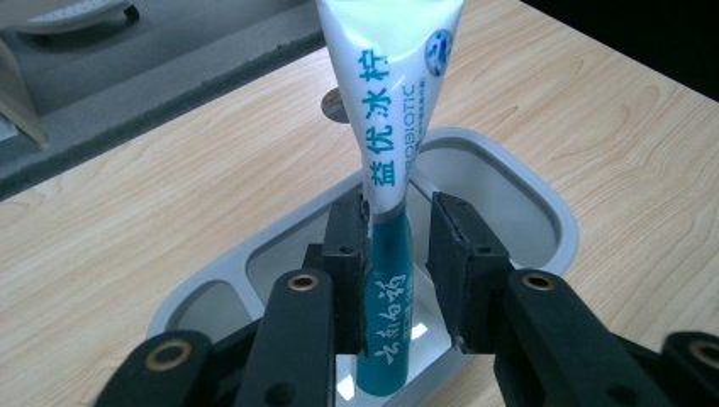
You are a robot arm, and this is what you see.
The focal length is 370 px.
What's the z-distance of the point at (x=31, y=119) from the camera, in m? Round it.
1.16 m
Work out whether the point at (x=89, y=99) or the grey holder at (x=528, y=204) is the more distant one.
The point at (x=89, y=99)
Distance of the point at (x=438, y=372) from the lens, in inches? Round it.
4 in
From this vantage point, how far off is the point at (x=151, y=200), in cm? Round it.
29 cm
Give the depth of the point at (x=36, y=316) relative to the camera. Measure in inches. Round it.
9 in
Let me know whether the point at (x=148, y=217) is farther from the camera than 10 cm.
Yes
